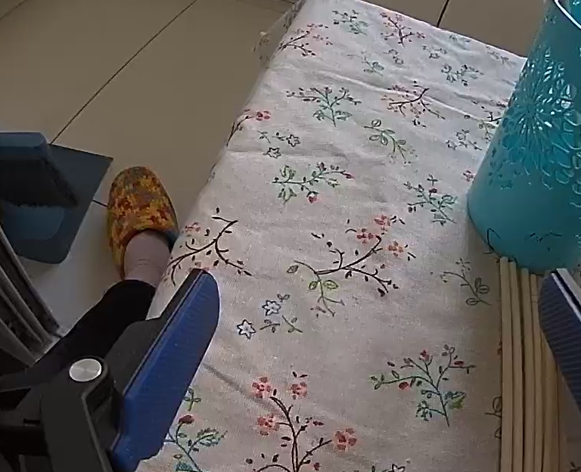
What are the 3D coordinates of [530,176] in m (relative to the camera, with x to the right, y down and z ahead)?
(0.134, -0.030, 0.236)

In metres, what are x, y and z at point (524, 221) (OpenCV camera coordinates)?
(0.139, -0.005, 0.255)

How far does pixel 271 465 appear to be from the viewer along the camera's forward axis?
190 mm

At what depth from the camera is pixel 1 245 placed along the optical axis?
44.7 centimetres

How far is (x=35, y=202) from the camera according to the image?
588 millimetres

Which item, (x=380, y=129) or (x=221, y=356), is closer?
(x=221, y=356)

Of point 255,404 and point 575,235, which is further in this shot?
point 575,235

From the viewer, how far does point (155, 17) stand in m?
1.108

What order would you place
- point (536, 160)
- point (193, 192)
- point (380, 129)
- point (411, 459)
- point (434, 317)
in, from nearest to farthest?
point (411, 459) → point (536, 160) → point (434, 317) → point (380, 129) → point (193, 192)

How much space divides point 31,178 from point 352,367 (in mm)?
512

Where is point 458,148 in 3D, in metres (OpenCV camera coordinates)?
(0.131, -0.067, 0.341)

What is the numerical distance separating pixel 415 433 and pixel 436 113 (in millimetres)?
258

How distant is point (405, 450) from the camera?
20.3 centimetres

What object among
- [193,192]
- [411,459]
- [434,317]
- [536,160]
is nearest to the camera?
[411,459]

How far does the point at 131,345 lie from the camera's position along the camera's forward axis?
94 millimetres

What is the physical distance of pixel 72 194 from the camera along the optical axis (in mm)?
581

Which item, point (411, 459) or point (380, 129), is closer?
point (411, 459)

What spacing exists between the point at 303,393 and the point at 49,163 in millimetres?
473

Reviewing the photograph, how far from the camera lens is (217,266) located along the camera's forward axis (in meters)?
0.246

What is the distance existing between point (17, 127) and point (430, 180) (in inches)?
33.69

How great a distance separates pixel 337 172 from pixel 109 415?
24.9 centimetres

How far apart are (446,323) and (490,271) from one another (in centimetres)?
5.5

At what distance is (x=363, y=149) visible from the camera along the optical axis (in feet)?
1.051
